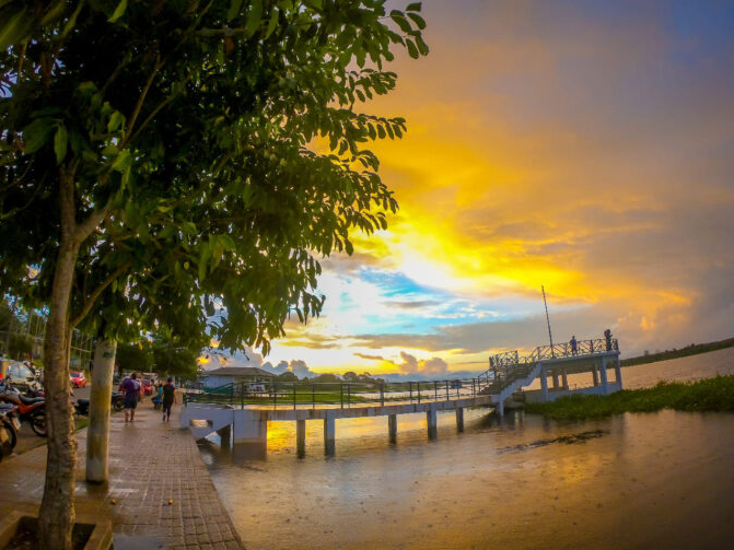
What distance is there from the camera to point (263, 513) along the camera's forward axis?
1035 centimetres

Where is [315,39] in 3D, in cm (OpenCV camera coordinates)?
(-44, -201, 413)

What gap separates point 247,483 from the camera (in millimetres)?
13597

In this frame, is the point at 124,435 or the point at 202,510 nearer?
the point at 202,510

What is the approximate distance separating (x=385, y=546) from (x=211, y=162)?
6994 mm

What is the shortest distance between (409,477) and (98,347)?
9.68 meters

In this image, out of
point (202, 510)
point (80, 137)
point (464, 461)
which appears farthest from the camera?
point (464, 461)

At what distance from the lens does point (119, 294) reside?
551cm

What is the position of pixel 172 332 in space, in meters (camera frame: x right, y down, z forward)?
(-2.83, 0.84, 7.00)

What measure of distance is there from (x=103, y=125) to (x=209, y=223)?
84.4 inches

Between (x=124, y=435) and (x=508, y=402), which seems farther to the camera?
(x=508, y=402)

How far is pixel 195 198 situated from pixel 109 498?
579 cm

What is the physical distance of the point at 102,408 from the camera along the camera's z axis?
8895mm

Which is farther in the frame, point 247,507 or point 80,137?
point 247,507

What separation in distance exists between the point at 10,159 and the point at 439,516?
9.61m

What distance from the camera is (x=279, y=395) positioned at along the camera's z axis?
2164 centimetres

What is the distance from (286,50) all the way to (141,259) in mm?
1941

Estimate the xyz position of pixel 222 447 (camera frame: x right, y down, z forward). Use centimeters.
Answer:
(-592, 708, 1976)

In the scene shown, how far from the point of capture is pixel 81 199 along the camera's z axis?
5.32 m

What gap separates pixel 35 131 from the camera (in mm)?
2617

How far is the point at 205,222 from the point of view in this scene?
5.19m

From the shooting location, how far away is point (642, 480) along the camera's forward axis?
12.1 m

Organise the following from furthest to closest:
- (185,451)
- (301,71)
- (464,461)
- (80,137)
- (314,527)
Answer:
(464,461) → (185,451) → (314,527) → (301,71) → (80,137)
